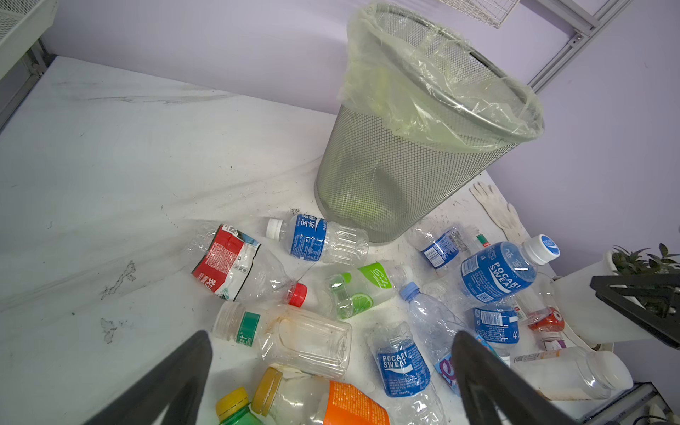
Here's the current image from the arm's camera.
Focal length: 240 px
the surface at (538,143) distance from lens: 29.5 inches
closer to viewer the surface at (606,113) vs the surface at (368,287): the surface at (368,287)
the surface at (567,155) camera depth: 26.9 inches
